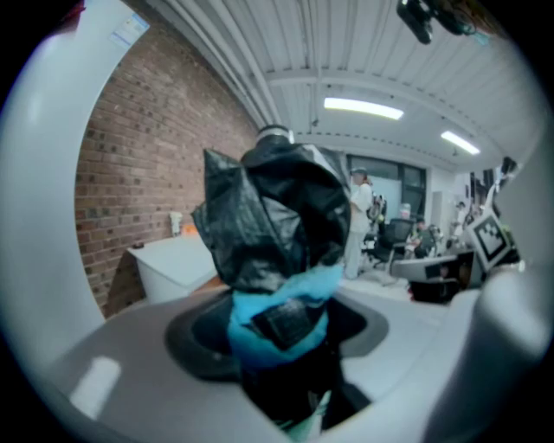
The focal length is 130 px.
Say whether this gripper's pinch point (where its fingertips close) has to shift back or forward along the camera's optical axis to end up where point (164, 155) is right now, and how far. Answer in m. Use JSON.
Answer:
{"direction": "forward", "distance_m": 0.583}

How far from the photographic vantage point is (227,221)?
7.7 cm

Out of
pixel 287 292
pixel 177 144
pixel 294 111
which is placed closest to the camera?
pixel 287 292

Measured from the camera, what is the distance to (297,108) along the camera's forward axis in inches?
77.17

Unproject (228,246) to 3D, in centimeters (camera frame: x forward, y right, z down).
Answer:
(7.8, -3.1, 1.5)

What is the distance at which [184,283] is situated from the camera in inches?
14.69

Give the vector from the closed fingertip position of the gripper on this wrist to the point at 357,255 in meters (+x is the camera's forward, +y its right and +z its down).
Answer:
(1.553, 1.119, 0.421)

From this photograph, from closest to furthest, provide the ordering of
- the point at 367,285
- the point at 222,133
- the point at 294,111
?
the point at 222,133
the point at 367,285
the point at 294,111

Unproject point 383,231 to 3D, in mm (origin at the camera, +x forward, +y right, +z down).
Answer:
(1885, 1806, 155)

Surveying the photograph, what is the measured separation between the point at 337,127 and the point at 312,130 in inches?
22.91

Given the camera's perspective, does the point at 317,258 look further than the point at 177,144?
No

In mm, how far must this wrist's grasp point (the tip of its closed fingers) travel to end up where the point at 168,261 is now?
663

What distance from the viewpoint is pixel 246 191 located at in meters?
0.076

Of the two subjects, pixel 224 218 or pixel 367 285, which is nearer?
pixel 224 218

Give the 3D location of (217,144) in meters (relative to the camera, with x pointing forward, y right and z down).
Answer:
(1.216, -0.659, -0.841)

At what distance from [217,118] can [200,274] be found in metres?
1.522

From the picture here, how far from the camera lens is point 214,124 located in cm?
108.9

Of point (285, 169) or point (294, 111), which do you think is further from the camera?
point (294, 111)

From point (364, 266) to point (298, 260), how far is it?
2671 mm

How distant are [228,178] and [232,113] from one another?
6.293 feet

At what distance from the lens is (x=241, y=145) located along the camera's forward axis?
1666 millimetres

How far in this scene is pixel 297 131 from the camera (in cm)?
275.6

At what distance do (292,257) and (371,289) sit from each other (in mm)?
1986

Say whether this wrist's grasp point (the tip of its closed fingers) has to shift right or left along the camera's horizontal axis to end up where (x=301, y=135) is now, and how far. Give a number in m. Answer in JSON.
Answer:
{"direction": "right", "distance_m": 0.568}

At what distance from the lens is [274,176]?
0.084 metres

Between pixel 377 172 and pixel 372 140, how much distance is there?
0.855 meters

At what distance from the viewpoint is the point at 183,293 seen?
15.14 inches
